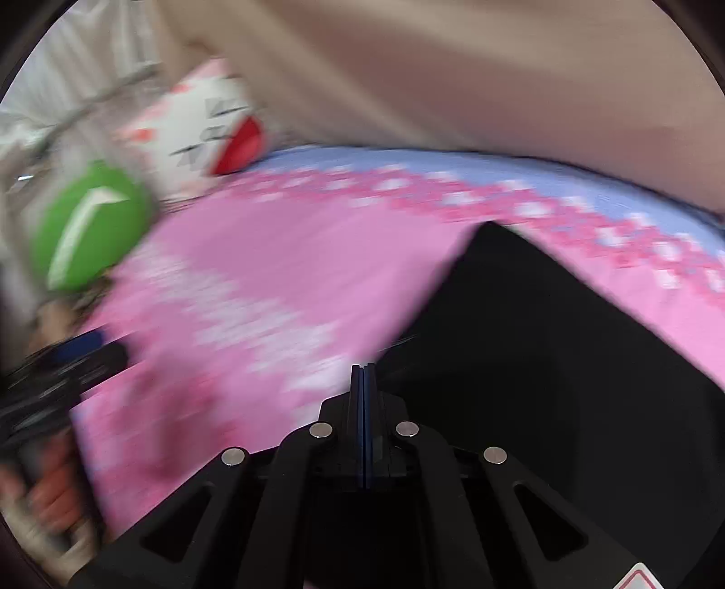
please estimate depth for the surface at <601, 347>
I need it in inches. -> Roughly 5.8 inches.
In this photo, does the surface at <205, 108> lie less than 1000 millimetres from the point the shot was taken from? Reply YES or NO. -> YES.
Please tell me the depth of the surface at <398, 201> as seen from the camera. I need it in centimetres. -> Roughly 34.7 centimetres.
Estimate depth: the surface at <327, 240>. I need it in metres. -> Roughly 0.315 metres.
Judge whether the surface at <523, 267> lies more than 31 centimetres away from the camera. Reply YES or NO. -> NO.
